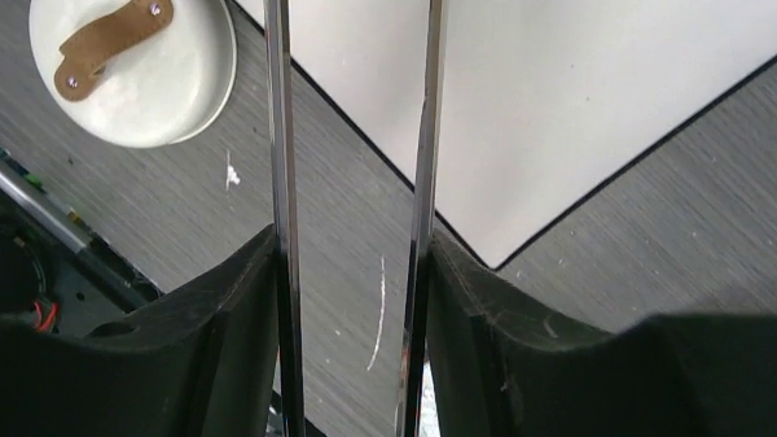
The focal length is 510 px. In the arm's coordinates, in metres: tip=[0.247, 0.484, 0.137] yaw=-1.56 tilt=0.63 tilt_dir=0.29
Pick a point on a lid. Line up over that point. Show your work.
Lid: pixel (165, 84)
Spot straight below the gripper: (398, 156)
Error right in the image ≈ -0.117 m
Error up in the image ≈ 0.032 m
Image right, in the arm's axes = (cos(yaw), sin(yaw)) = (cos(-1.56), sin(-1.56)) = (0.011, -1.000)
Image up, in the arm's axes = (-sin(yaw), cos(yaw)) = (1.000, 0.011)
Move = error right × image right + error up × image up = -0.117 × (0.011, -1.000) + 0.032 × (1.000, 0.011) = (0.031, 0.117) m
New position = tip + move = (0.247, 0.484) + (0.031, 0.117) = (0.278, 0.601) m
Length of the move = √(0.031² + 0.117²) = 0.121 m
Lined up already (within 0.02 m)? 0.121 ≥ 0.02, so no
